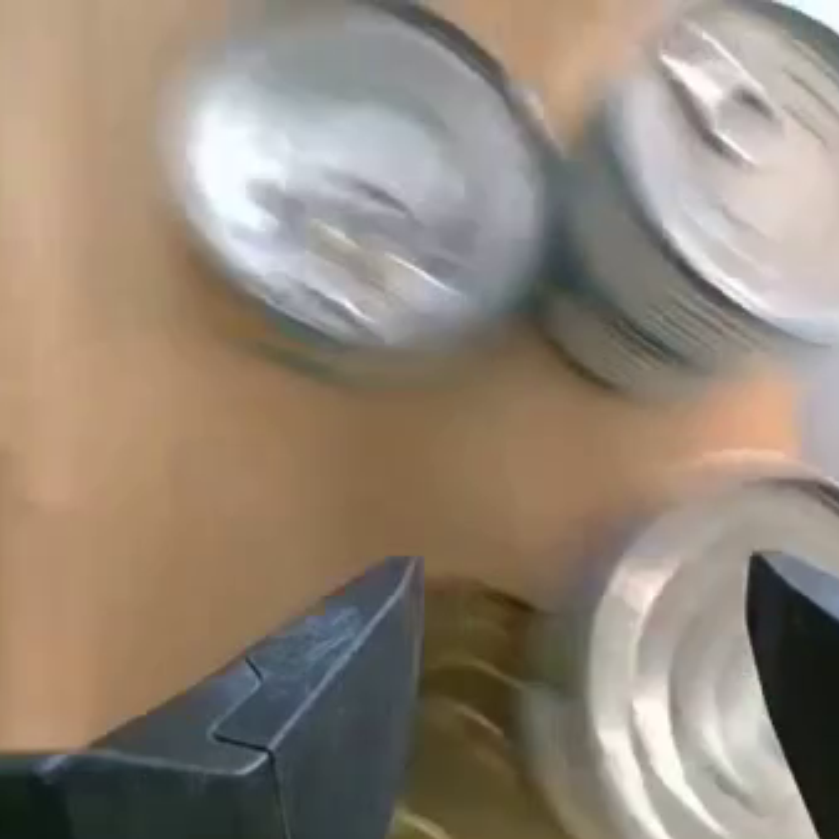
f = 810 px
Q1. Is the lid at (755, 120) lost if only the left half of the frame is kept?
A1. Yes.

Q2. Does the left side of the frame lie nearer to the lid than the right side does?
A2. No.

